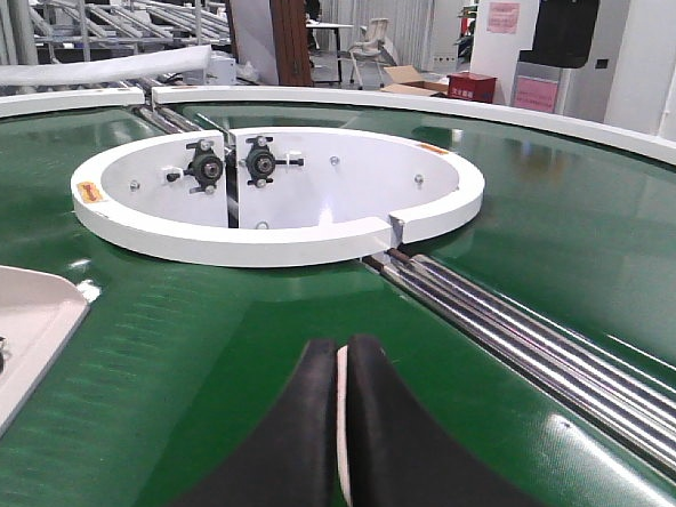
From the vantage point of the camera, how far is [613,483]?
39.2cm

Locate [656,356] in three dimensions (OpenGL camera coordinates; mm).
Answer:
(300, -97, -540)

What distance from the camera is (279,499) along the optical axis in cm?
6.3

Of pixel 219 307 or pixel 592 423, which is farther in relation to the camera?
pixel 219 307

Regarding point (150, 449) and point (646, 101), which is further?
point (646, 101)

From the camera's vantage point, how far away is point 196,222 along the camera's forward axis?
3.594ft

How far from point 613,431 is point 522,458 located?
85mm

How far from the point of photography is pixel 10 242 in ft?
2.28

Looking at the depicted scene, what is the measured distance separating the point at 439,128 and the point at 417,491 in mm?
1432

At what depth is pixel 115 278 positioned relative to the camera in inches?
24.61

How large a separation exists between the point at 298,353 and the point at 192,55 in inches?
65.54

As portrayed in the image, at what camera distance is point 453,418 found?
0.45m

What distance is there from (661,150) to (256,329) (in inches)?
40.75

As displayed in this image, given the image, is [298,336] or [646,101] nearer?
[298,336]

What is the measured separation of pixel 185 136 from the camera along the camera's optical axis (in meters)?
1.05

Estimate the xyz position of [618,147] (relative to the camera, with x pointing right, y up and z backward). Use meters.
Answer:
(0.639, 0.242, -1.291)

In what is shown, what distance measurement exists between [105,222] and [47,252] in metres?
0.07

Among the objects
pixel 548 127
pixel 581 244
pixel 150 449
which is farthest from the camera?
pixel 548 127

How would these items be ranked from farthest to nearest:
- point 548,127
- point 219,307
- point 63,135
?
point 548,127, point 63,135, point 219,307

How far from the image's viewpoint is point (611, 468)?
40.4cm

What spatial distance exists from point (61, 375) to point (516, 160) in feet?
3.18

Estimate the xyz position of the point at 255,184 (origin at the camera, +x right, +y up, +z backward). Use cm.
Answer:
(-17.1, 14.3, -116.2)

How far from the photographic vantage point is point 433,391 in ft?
1.56
